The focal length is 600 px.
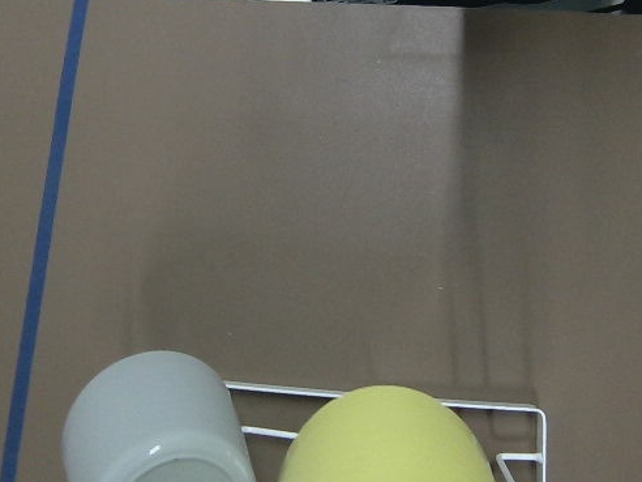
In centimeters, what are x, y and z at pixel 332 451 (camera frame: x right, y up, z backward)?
(0.3, -5.8, -16.9)

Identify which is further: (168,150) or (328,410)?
(168,150)

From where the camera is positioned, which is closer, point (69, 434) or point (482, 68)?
point (69, 434)

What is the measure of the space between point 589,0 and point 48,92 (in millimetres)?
404

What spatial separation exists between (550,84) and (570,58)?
0.021m

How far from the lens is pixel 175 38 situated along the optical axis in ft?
1.273

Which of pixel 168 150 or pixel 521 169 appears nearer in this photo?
pixel 521 169

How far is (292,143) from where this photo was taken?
37.3 cm

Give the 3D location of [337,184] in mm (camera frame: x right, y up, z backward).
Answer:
(10, 34, -368)

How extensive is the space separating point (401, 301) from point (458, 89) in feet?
0.440

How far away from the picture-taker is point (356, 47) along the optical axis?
0.375 m

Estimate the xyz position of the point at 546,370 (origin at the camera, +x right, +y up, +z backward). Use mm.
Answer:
(129, -74, -345)

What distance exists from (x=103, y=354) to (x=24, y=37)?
21.5 centimetres

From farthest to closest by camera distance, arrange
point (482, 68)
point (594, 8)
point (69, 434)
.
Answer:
point (594, 8)
point (482, 68)
point (69, 434)

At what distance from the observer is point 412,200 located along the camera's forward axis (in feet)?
1.187

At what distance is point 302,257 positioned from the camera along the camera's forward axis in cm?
36.6

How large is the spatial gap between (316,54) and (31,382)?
26.7 centimetres

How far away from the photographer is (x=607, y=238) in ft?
1.141

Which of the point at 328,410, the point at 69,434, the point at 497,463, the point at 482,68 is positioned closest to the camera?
the point at 328,410

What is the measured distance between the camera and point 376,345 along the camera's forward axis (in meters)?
0.356

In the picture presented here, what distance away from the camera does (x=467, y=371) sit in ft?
1.146

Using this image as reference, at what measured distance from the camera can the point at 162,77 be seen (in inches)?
15.21

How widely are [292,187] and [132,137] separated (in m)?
0.108
